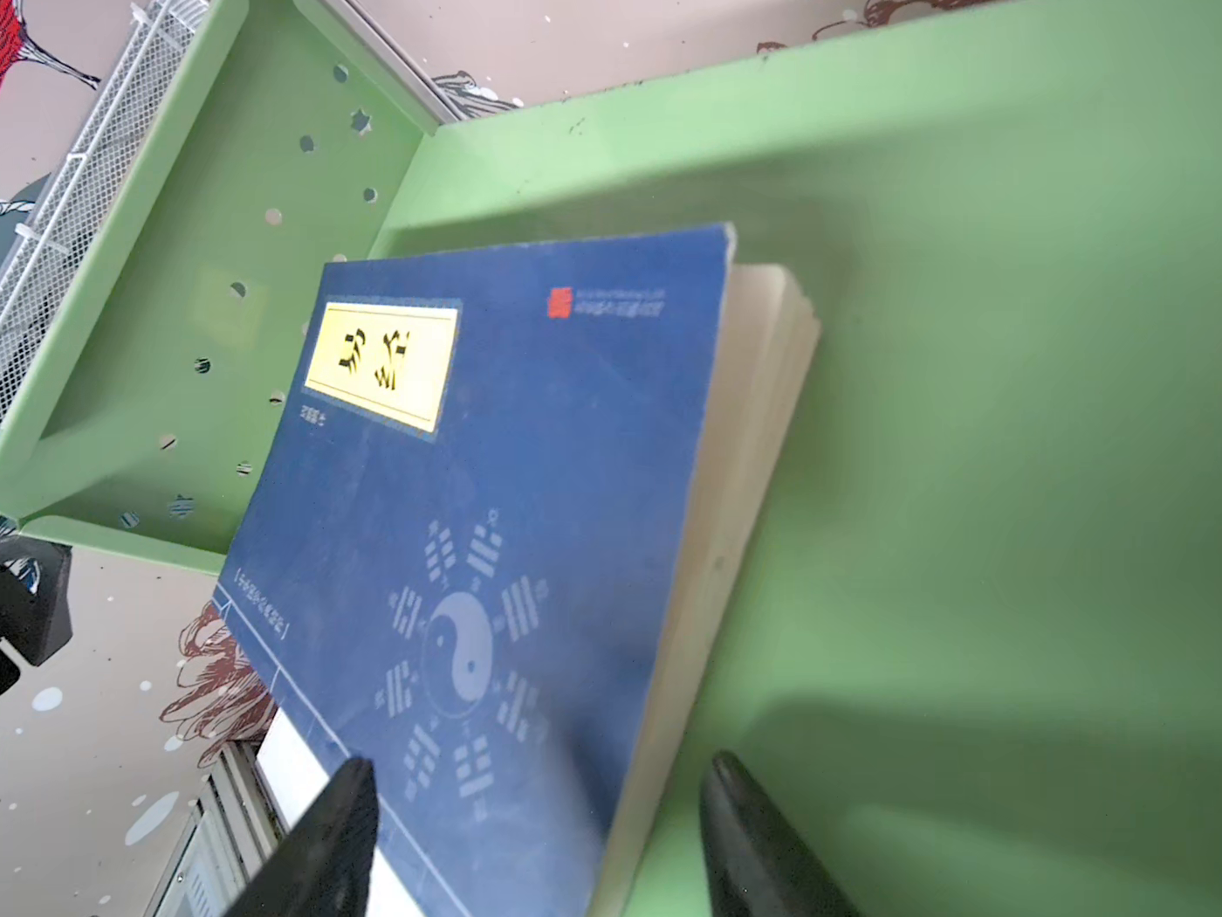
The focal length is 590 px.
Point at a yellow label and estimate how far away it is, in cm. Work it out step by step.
Location: (383, 346)
Opposite edges: (369, 410), (394, 305)
Apparent span = √((394 - 369)² + (410 - 305)²) = 108 px
Physical span ≈ 3.0 cm
Depth = focal length · physical span / apparent span = 590 · 3.0 / 108 = 16.4 cm
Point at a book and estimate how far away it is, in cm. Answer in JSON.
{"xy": [470, 597], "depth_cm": 12.3}
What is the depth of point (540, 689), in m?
0.105
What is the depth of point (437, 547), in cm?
13.5
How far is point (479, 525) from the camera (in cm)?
12.7
